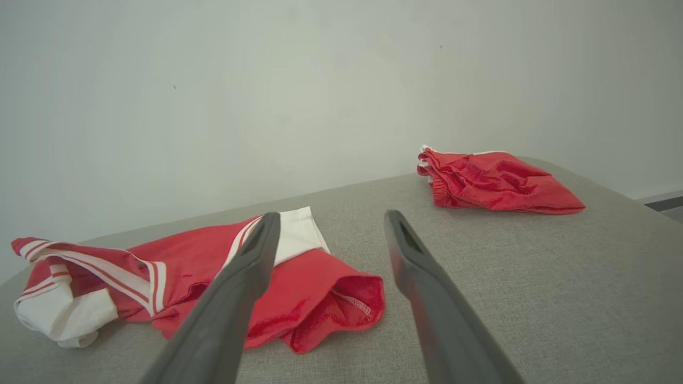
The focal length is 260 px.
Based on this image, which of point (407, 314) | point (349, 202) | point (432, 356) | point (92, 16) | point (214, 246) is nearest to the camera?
point (432, 356)

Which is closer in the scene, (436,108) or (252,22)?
(252,22)

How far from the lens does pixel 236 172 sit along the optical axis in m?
0.640

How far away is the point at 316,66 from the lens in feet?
1.784

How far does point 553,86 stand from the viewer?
55.8 centimetres

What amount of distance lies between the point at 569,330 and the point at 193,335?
245 mm

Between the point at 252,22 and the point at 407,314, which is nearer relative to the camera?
the point at 407,314

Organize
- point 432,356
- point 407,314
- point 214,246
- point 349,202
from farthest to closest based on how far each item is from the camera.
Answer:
1. point 349,202
2. point 214,246
3. point 407,314
4. point 432,356

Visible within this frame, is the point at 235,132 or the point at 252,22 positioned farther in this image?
the point at 235,132

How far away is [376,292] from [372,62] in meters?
0.495

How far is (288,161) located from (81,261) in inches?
17.15

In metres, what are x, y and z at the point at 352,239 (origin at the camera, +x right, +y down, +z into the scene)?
(0.013, 0.035, 0.322)

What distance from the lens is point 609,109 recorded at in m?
0.577

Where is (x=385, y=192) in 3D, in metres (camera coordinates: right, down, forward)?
(0.071, -0.031, 0.425)

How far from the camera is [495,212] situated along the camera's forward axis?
31.5 cm

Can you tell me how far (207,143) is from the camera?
60.9cm

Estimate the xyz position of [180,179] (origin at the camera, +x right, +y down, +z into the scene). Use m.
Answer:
(-0.403, -0.079, 0.646)

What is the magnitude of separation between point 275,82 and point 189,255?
42.0 cm

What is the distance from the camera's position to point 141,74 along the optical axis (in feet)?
1.791

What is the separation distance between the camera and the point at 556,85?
21.97 inches

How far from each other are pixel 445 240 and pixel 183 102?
0.610 m

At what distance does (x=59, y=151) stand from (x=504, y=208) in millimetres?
950

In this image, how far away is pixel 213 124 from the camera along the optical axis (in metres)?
0.591
